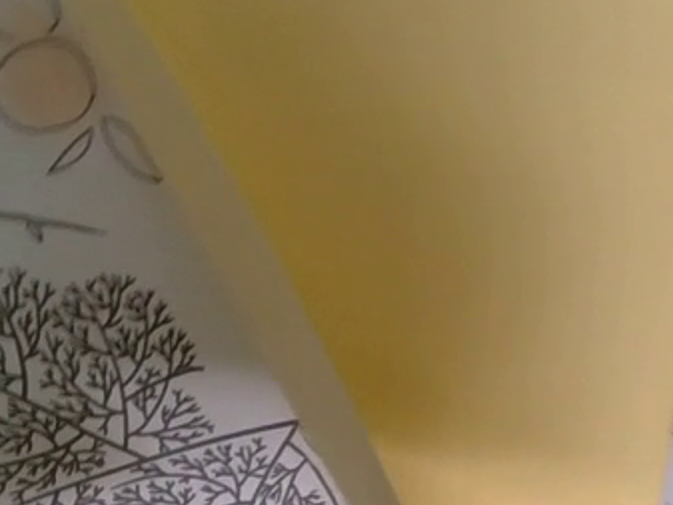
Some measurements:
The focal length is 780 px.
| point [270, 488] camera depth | 4.7 inches |
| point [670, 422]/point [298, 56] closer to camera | point [298, 56] |
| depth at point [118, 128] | 4.2 inches |
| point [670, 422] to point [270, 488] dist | 3.1 inches |
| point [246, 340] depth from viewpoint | 4.5 inches |
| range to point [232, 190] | 4.4 inches |
